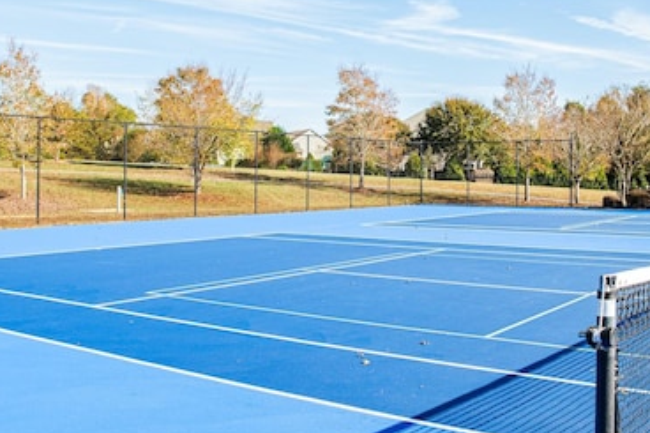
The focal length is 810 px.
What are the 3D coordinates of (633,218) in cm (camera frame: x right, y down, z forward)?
(1090, 7, 2841)

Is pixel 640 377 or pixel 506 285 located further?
pixel 506 285

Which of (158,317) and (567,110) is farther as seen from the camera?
(567,110)

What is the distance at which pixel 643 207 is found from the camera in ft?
108

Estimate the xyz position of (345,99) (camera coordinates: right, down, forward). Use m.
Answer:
(1.00, -5.74, 39.83)

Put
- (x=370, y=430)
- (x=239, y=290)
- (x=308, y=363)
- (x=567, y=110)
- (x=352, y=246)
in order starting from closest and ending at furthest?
(x=370, y=430), (x=308, y=363), (x=239, y=290), (x=352, y=246), (x=567, y=110)

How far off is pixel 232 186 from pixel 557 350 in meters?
30.5

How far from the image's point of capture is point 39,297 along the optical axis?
11.0m

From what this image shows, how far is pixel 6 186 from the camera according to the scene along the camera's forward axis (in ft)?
105

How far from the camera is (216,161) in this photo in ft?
109

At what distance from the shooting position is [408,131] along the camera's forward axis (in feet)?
185

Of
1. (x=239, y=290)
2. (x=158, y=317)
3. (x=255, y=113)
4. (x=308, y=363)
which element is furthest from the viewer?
(x=255, y=113)

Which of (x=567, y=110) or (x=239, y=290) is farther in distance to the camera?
(x=567, y=110)

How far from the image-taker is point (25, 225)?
2312 cm

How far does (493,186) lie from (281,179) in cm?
1157

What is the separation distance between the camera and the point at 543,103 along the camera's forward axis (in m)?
39.8

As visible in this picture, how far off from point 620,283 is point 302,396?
3031mm

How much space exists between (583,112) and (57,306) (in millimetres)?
35830

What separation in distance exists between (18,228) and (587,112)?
27.8 meters

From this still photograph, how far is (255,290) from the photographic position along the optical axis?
38.2 ft

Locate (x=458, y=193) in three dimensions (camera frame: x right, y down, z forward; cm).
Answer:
(665, -115, 4035)

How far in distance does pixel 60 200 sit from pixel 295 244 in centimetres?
1488

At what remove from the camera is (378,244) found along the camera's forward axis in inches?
728
